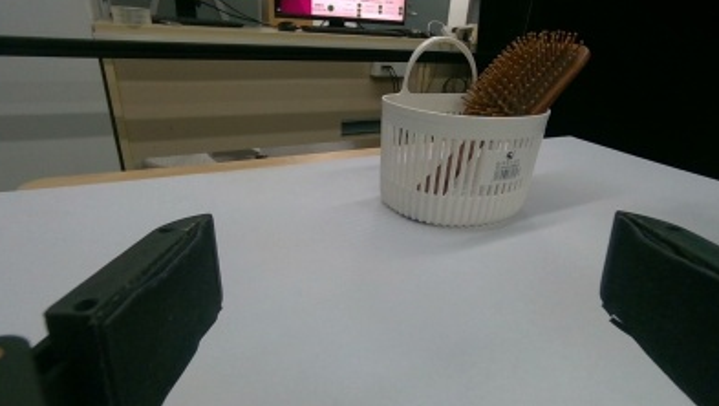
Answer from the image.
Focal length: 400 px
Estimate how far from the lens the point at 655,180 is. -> 0.501 meters
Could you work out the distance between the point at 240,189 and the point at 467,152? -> 0.233 meters
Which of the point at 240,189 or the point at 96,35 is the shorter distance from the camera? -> the point at 240,189
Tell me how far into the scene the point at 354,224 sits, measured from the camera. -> 0.355 meters
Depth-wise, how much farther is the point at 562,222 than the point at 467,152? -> 0.057 meters
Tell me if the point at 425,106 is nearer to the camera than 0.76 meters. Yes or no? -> yes
